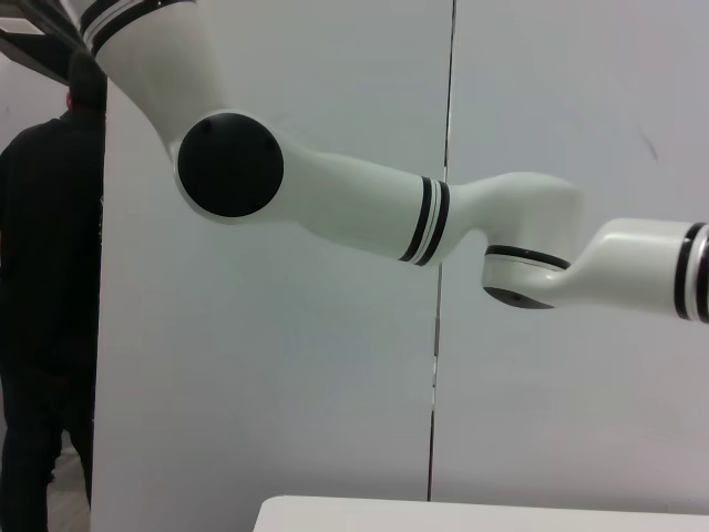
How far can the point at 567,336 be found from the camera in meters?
0.789

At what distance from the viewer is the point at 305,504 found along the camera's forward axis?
0.708 metres

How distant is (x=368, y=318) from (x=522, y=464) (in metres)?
0.247

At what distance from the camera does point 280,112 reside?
2.586 feet

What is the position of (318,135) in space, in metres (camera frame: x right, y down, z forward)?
(-0.051, -0.155, 0.788)

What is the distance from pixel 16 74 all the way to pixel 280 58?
230.6 centimetres

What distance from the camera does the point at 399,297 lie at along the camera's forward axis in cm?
79.0

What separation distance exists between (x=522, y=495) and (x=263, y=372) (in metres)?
0.334

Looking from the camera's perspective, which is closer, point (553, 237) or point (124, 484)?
point (553, 237)

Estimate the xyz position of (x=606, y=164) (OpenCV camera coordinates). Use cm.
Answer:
(28.5, -12.0, 78.8)

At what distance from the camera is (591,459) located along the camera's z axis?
2.577ft

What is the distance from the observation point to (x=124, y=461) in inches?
31.37

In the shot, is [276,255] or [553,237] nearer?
[553,237]

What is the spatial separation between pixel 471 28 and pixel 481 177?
17.4 cm

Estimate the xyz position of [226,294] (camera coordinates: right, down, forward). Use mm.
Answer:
(-160, 31, 793)

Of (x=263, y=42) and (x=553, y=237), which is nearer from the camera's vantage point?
(x=553, y=237)

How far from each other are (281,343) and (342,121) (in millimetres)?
271

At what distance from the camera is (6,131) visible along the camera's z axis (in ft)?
8.718

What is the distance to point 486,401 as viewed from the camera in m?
0.787

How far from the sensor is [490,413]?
2.582 ft

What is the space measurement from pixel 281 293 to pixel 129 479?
11.14 inches
